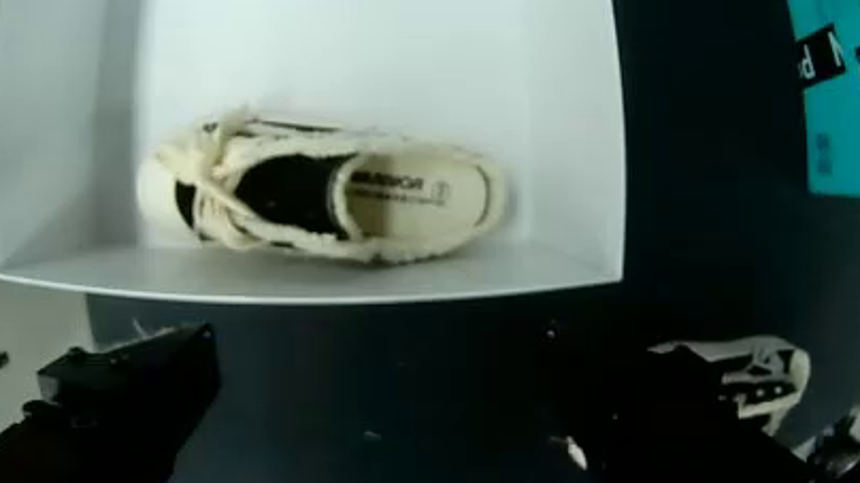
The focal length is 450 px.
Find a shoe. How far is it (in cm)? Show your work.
Location: (247, 184)
Endpoints: (312, 253), (330, 129)
Size in pixels = √((330 − 312)² + (253 − 129)²) = 125 px
Actual size ≈ 7.4 cm
Distance = focal length × actual size ÷ size in pixels = 450 × 7.4 ÷ 125 = 26.6 cm
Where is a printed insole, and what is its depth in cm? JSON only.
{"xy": [418, 196], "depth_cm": 31.7}
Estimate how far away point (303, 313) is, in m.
0.344
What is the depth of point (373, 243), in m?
0.265
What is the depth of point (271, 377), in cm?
34.4
